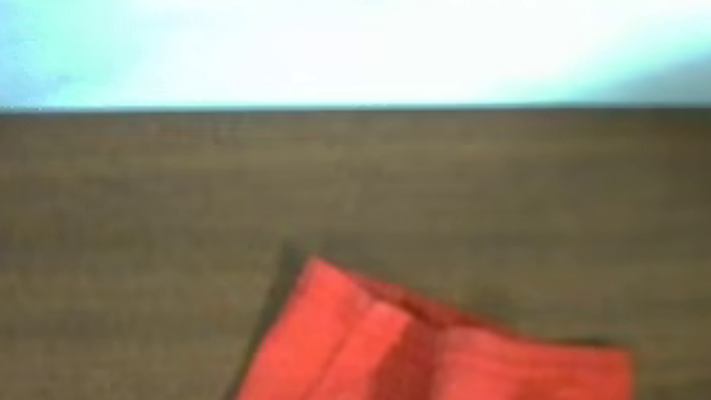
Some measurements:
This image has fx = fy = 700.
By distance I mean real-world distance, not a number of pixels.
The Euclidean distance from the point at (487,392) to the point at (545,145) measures 13.1 centimetres.
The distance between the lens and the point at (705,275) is 32.8 centimetres.
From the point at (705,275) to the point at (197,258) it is 24.4 centimetres.
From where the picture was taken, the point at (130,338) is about 31.3 centimetres away.
